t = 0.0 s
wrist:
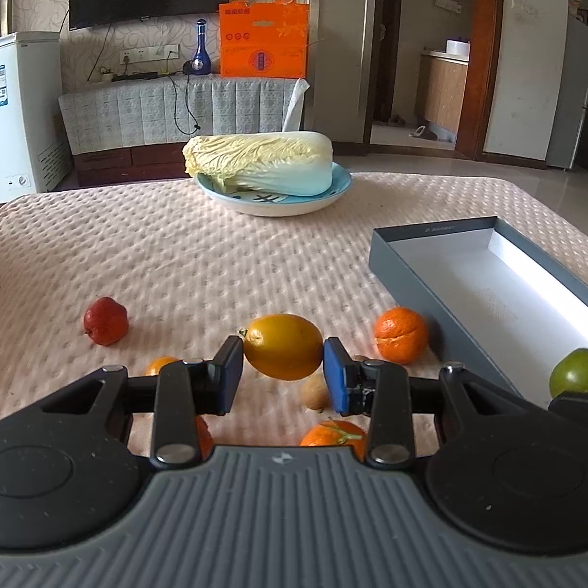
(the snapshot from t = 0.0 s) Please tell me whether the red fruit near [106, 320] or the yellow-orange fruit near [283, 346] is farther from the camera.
The red fruit

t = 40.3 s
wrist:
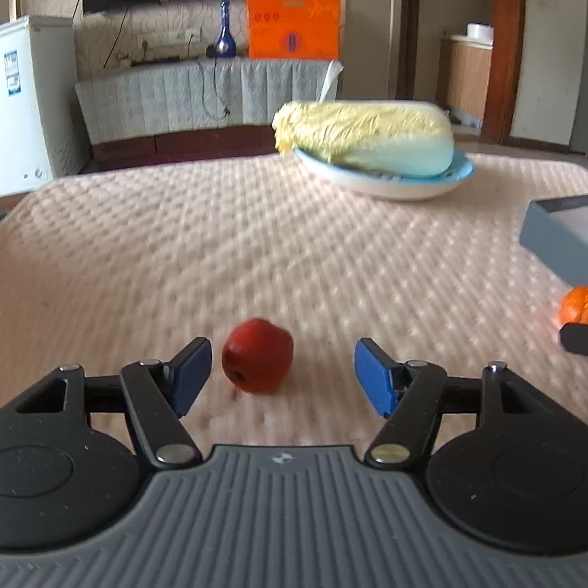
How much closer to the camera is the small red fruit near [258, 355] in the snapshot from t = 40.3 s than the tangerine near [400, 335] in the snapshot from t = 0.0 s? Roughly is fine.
76 mm

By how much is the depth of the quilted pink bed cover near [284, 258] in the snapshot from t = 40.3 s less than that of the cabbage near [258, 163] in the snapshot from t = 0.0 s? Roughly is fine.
173 mm

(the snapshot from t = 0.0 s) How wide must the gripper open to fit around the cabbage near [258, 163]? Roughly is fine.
75 mm

